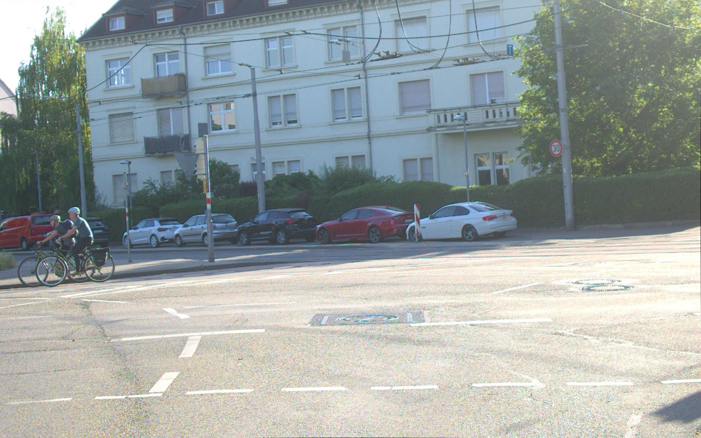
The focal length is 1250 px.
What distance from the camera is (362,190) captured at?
5440 cm

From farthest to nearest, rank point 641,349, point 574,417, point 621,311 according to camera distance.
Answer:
point 621,311 → point 641,349 → point 574,417

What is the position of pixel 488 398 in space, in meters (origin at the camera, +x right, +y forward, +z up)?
(1.00, 8.97, -1.31)

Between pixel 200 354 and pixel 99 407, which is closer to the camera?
pixel 99 407

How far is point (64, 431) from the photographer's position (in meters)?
8.23

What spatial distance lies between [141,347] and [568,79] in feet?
128

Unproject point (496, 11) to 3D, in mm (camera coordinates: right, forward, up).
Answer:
(8059, 68075, 10972)

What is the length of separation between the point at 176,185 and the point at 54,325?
177 feet

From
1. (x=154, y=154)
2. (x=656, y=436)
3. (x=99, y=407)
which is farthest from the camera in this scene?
(x=154, y=154)

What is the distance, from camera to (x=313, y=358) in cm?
1112

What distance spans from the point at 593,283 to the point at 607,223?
89.9 feet

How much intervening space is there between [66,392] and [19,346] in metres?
3.58

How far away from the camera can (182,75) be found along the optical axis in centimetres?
7755

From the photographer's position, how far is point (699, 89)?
154ft

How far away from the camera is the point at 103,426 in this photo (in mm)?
8358

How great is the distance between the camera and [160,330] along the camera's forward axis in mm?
13962

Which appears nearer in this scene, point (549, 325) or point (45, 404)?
point (45, 404)

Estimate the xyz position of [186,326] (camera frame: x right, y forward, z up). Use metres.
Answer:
(-1.84, 14.27, -1.27)

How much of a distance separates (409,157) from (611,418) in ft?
206

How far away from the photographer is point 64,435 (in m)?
8.10

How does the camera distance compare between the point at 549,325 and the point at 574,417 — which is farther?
the point at 549,325

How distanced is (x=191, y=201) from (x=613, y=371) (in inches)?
2207

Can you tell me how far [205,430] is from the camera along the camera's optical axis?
26.5 ft
